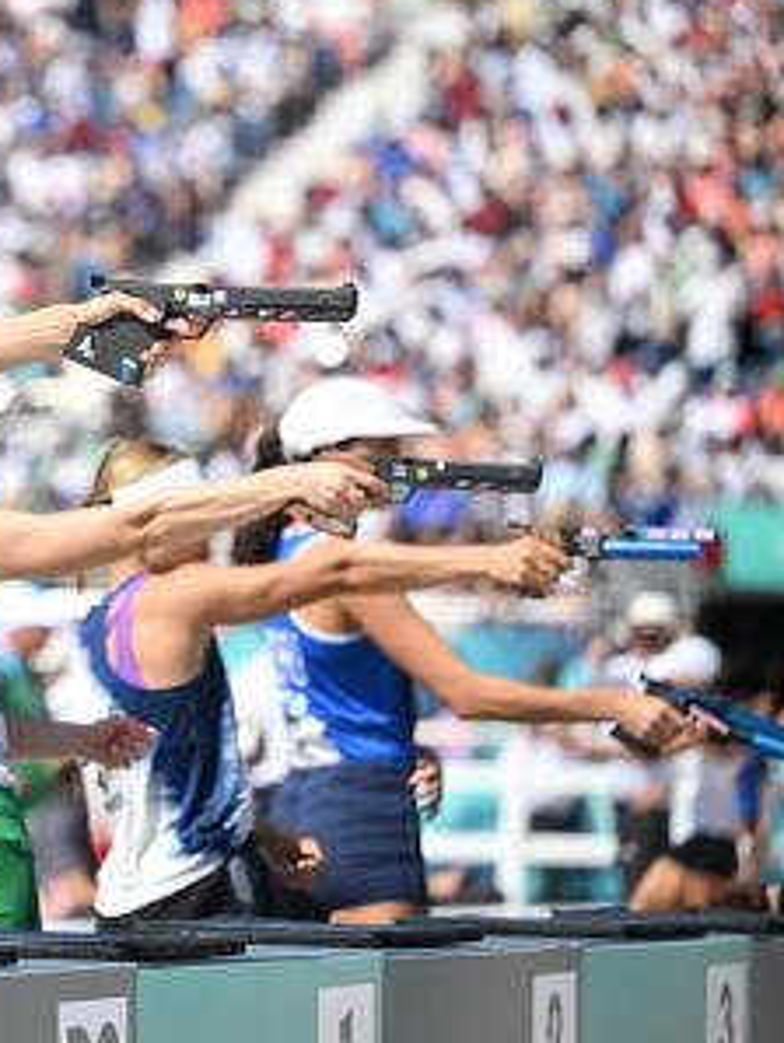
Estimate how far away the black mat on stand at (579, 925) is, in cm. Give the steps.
Opposite edges: (446, 918), (700, 918)
Actual size ≈ 39.6 cm
Size in the image = 700 - 446 = 254 px
Focal length ≈ 8330 px
Distance = focal length × actual size / size in the image = 8330 × 39.6 / 254 = 1298.7 cm
